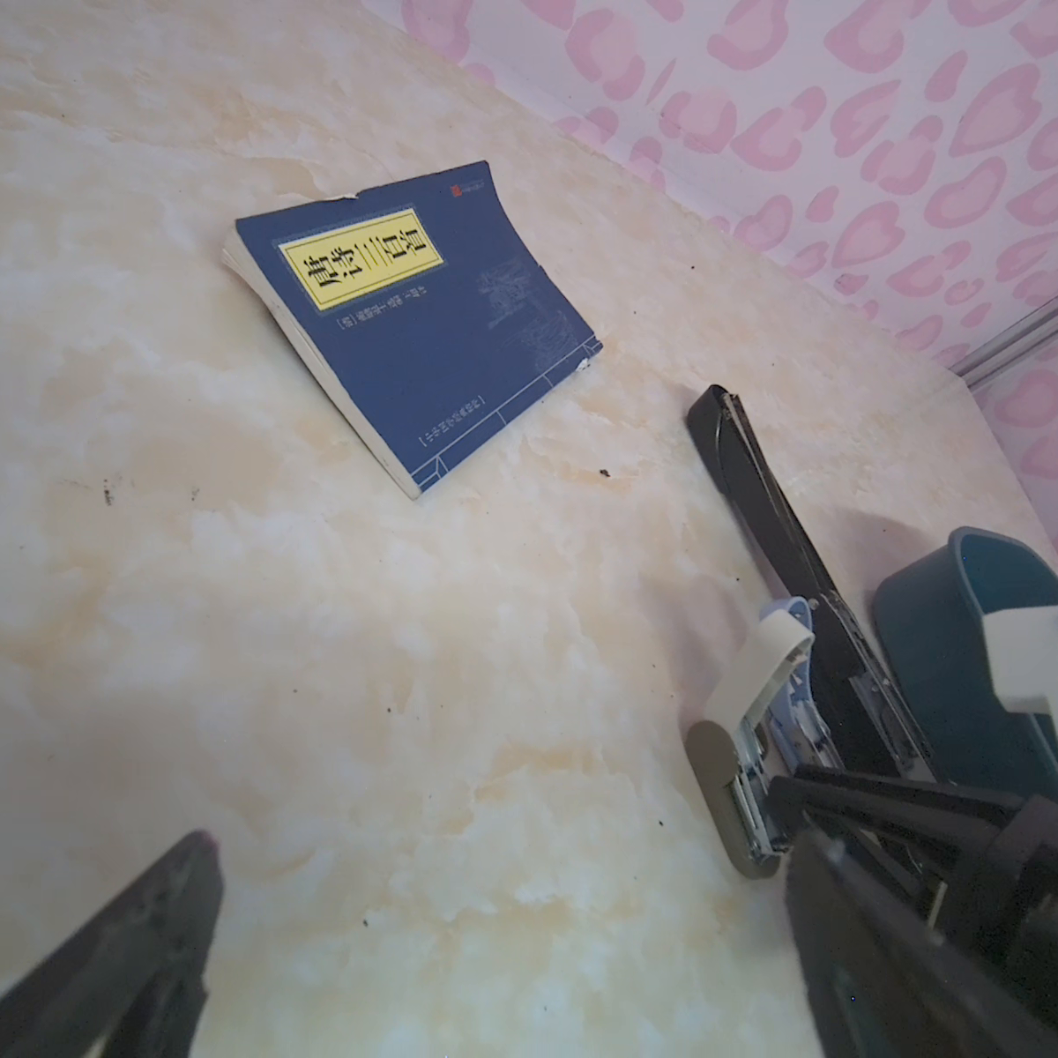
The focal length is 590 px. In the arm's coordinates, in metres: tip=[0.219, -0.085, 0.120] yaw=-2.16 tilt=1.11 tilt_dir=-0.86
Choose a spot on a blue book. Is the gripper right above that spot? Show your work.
Blue book: pixel (435, 332)
Where the gripper would land: (306, 904)
Offset right in the image ≈ 0.019 m
Offset up in the image ≈ 0.231 m
Image right, in the arm's axes = (cos(yaw), sin(yaw)) = (cos(-2.16), sin(-2.16)) = (-0.556, -0.831)
Image up, in the arm's axes = (-sin(yaw), cos(yaw)) = (0.831, -0.556)
Move = offset right × image right + offset up × image up = 0.019 × (-0.556, -0.831) + 0.231 × (0.831, -0.556) = (0.181, -0.144) m
Target = tip + move = (0.219, -0.085) + (0.181, -0.144) = (0.400, -0.229) m
Length of the move = √(0.181² + (-0.144)²) = 0.231 m
Lined up (within 0.02 m)? 0.231 ≥ 0.02, so no
